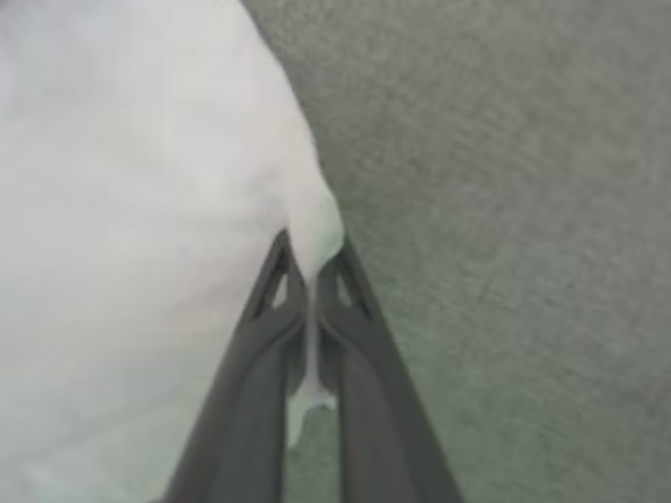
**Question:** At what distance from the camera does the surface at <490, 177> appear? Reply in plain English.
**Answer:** About 117mm from the camera.

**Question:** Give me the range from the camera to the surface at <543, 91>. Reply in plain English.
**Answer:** It's 117mm away.

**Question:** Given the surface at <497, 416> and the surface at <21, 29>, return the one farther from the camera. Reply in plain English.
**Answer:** My answer is the surface at <497, 416>.

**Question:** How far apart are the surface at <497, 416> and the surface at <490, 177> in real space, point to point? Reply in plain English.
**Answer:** It comes to 56mm.

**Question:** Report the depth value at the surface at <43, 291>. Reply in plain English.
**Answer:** Looks like 102mm.

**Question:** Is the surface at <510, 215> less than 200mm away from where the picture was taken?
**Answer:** Yep.

